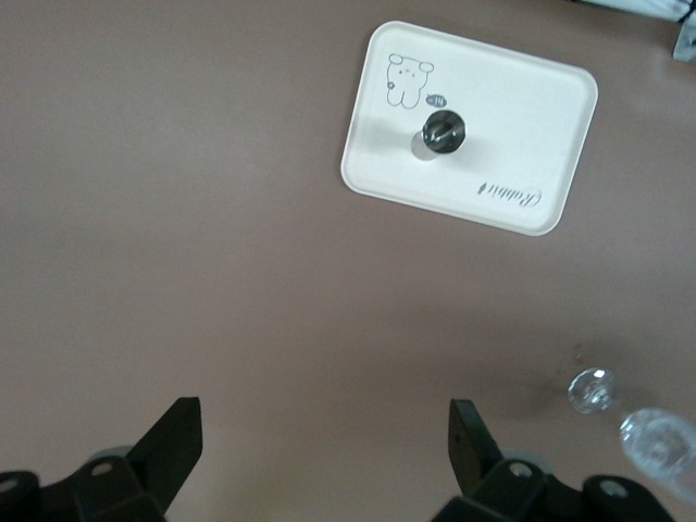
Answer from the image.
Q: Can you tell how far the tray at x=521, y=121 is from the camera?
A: 56.1 cm.
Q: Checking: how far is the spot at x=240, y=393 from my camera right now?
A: 62.0 cm.
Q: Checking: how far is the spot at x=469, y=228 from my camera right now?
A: 58.5 cm.
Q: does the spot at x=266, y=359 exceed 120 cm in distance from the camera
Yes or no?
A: No.
